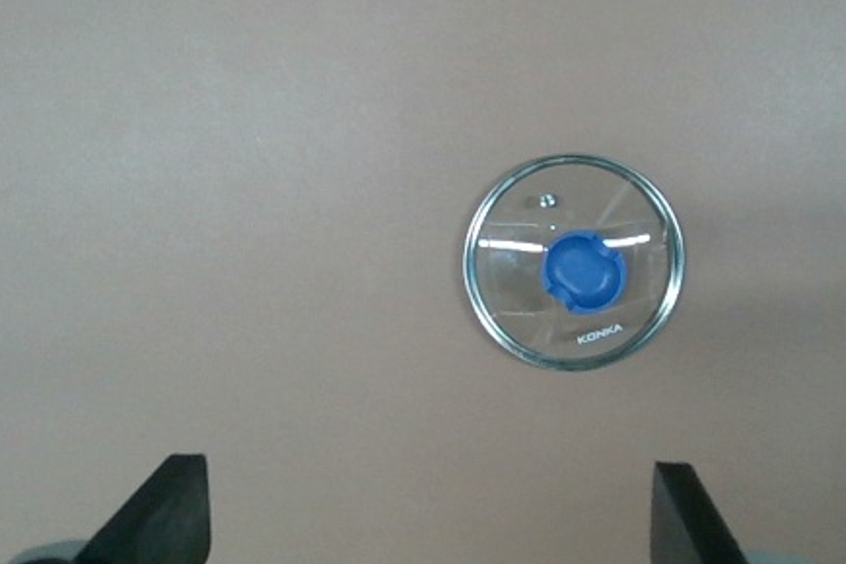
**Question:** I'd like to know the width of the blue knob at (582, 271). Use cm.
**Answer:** approx. 6.3cm

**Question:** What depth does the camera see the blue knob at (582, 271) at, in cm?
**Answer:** approx. 54.7cm

